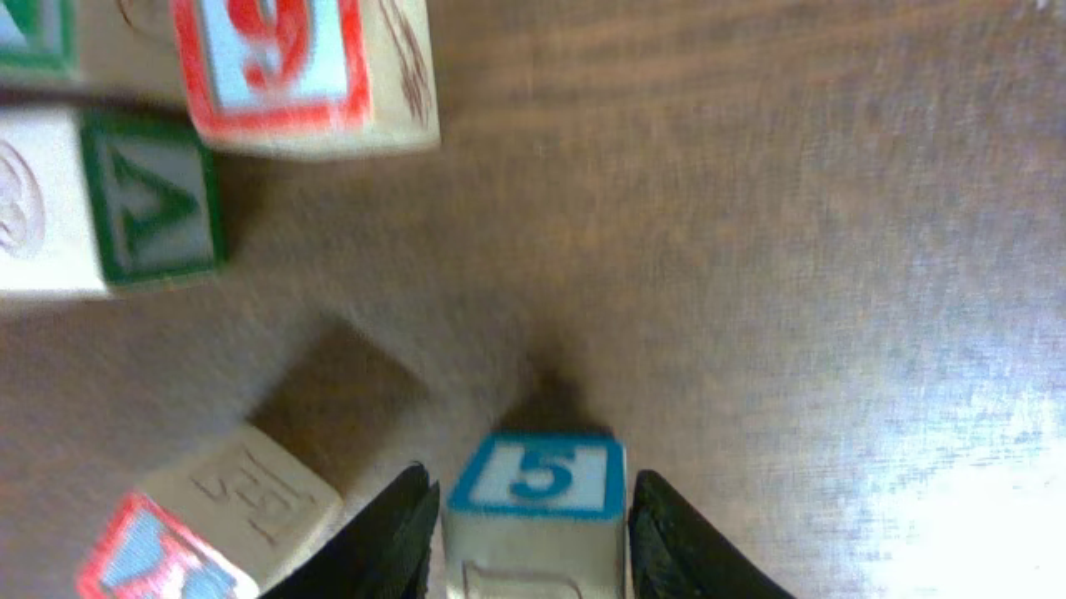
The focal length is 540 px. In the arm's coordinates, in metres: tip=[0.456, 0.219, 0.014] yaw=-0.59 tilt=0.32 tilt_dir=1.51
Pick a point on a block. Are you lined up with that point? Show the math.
Block: pixel (535, 516)
Going straight down, the gripper lands at: (527, 495)
Error right in the picture ~ 0.004 m
Error up in the picture ~ 0.004 m
Picture right, in the arm's axes = (cos(yaw), sin(yaw)) = (cos(-0.59), sin(-0.59)) = (0.831, -0.556)
Picture up, in the arm's axes = (-sin(yaw), cos(yaw)) = (0.556, 0.831)
Move = error right * picture right + error up * picture up = 0.004 * (0.831, -0.556) + 0.004 * (0.556, 0.831) = (0.006, 0.001) m
Goal = tip + move = (0.456, 0.219) + (0.006, 0.001) = (0.462, 0.220) m
Length of the move = sqrt(0.006**2 + 0.001**2) = 0.006 m
Lined up (within 0.02 m)? 0.006 < 0.02, so yes
